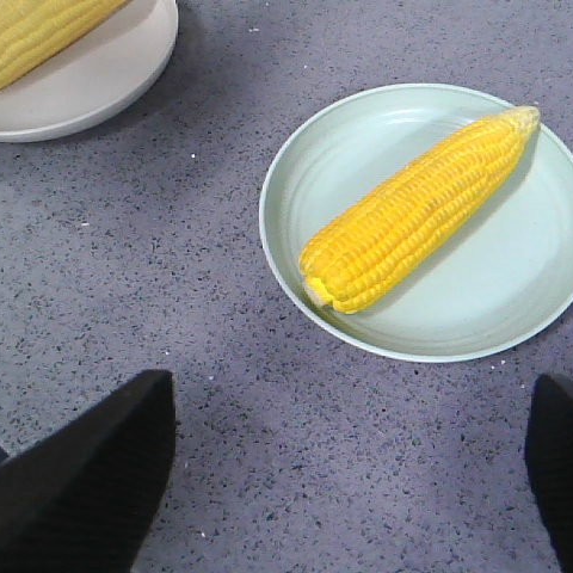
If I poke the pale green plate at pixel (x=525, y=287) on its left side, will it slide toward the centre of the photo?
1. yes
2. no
2.

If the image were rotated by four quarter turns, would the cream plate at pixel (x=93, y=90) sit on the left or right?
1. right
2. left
2.

